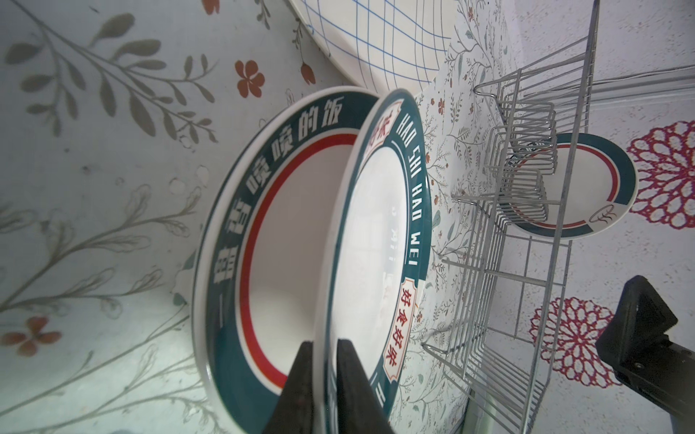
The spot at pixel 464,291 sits 40.6 cm from the camera.
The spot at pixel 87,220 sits 8.5 cm from the camera.
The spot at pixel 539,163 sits 41.5 cm from the camera.
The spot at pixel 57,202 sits 7.9 cm from the camera.
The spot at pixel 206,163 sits 10.9 cm from the camera.
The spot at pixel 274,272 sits 12.3 cm from the camera.
